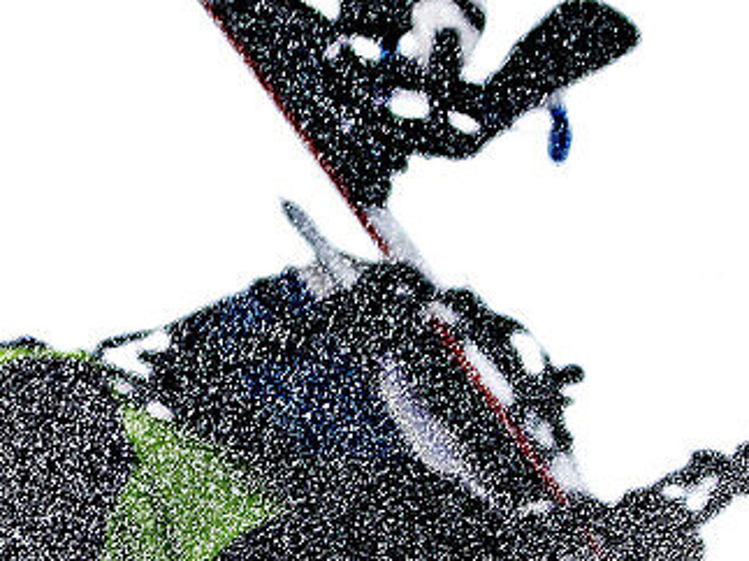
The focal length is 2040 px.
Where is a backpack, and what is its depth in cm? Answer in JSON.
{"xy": [330, 381], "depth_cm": 179.2}
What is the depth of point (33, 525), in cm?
175.0
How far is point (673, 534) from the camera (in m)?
1.822
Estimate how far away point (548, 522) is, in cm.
179.9
